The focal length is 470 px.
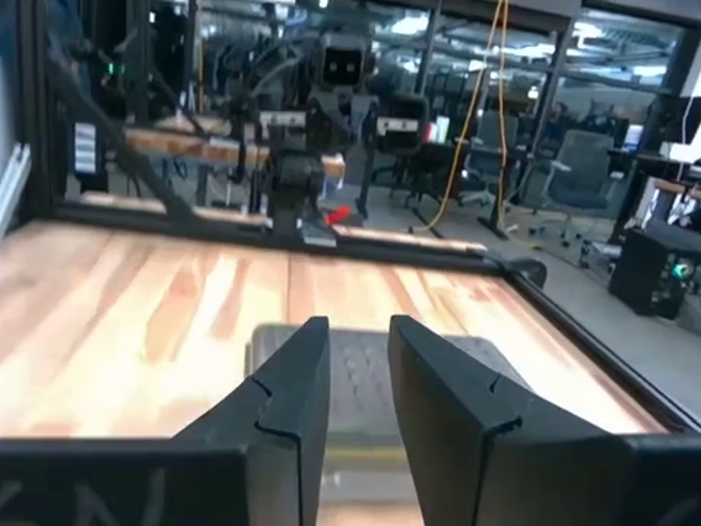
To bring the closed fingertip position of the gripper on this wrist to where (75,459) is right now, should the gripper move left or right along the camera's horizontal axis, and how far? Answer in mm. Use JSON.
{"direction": "left", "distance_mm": 24}

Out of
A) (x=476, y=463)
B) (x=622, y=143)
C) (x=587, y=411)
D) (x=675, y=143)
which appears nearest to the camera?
(x=476, y=463)

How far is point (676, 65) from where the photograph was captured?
428.4 centimetres

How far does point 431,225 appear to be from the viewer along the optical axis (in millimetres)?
3698

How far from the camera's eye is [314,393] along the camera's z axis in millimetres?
72

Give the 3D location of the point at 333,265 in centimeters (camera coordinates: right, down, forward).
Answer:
(-2.6, 0.3, 71.1)

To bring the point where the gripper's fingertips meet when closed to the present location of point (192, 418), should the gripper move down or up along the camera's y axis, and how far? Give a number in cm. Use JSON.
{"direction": "down", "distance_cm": 9.8}

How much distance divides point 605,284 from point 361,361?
12.418 feet

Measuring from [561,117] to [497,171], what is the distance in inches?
32.23

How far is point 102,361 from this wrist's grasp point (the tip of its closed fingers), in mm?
360

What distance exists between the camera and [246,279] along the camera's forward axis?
60.9 cm

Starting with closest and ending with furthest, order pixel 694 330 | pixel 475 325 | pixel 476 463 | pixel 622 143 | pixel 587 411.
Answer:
1. pixel 476 463
2. pixel 587 411
3. pixel 475 325
4. pixel 694 330
5. pixel 622 143

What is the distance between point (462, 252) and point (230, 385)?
535 mm

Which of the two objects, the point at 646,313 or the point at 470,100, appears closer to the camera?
the point at 646,313

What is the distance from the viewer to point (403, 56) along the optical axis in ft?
13.383

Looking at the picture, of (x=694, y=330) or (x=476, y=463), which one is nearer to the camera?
(x=476, y=463)

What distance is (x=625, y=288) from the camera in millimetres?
3300

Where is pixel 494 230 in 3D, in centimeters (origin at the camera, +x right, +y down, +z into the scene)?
(119.0, -27.4, 402.8)

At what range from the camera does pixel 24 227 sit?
0.642 m

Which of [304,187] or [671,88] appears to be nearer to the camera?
[304,187]

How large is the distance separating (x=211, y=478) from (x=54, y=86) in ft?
2.460

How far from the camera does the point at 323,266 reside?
69.7 centimetres

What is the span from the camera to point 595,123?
4.273 metres

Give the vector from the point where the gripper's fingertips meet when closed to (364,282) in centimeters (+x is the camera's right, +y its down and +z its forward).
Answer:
(1.4, 1.0, 55.9)

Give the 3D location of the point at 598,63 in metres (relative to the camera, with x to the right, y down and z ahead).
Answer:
(2.189, -1.768, 4.295)

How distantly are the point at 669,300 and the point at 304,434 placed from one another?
12.049ft

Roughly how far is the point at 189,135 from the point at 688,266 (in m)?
3.029
